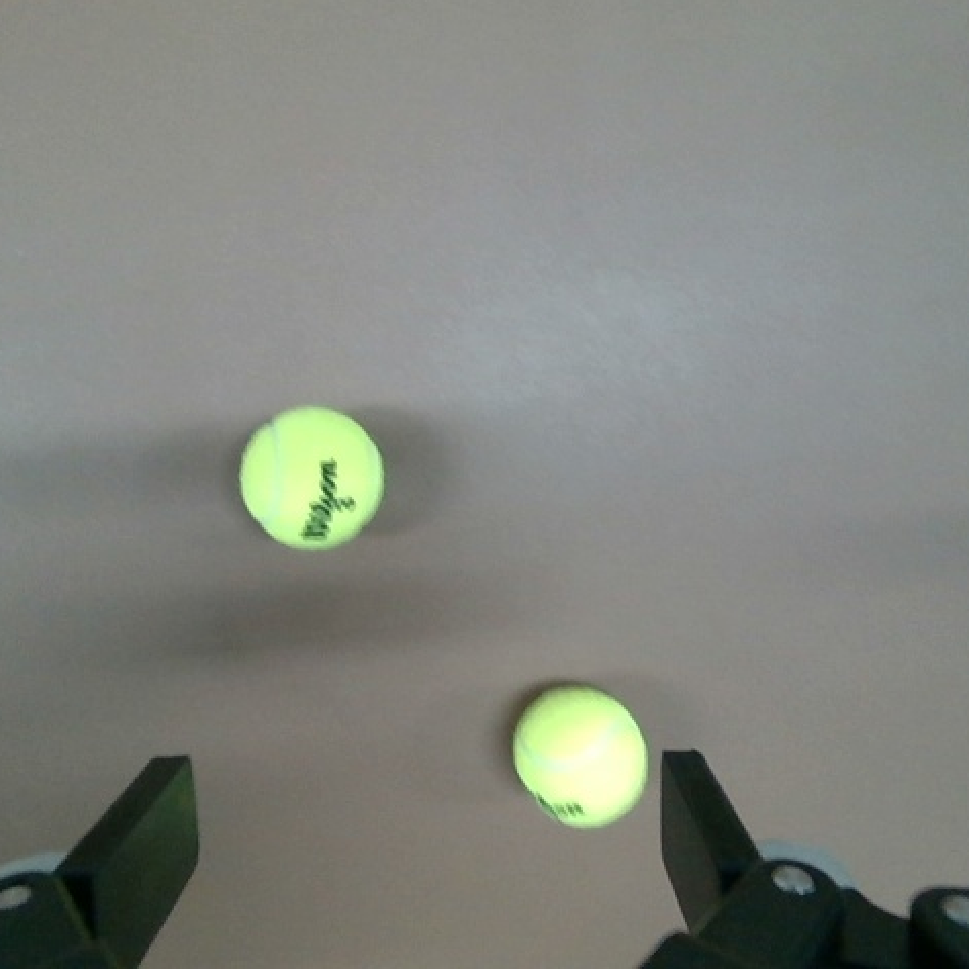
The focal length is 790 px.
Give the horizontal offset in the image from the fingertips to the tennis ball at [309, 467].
66 millimetres left.
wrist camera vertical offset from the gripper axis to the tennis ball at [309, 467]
43 millimetres up.
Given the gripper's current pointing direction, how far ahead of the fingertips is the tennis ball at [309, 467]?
Around 207 millimetres.
